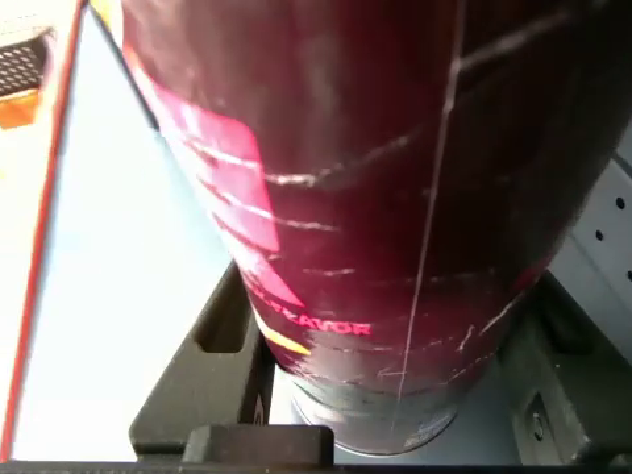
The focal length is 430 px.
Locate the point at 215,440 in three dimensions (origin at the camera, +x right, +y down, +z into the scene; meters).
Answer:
(-0.015, 0.031, 0.068)

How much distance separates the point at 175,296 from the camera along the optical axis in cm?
25.7

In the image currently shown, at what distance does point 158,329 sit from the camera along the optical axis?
246 mm

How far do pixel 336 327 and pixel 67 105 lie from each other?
39.9 centimetres

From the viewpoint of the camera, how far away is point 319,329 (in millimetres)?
67

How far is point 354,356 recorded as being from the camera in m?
0.071

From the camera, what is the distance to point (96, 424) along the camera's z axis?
8.66 inches

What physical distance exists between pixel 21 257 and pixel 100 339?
8.3cm

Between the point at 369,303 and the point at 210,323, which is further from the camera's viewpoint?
the point at 210,323

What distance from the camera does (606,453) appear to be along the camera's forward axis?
65 mm

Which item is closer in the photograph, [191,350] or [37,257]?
[191,350]

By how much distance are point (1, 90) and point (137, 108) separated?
1.209 ft

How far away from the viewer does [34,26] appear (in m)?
0.568

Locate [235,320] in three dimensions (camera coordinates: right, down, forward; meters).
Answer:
(-0.018, 0.018, 0.097)

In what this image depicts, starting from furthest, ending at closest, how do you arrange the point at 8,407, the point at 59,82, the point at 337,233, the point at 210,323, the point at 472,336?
the point at 59,82 → the point at 8,407 → the point at 210,323 → the point at 472,336 → the point at 337,233

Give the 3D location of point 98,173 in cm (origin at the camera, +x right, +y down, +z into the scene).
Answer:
(-15.8, -4.7, 32.8)

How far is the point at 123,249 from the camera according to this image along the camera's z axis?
283 mm

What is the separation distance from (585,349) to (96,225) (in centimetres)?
29.5

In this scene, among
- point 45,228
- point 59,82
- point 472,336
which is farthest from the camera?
point 59,82

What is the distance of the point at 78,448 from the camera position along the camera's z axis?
0.704 feet

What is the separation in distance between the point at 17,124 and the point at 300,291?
29.37 inches

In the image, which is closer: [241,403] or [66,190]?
[241,403]
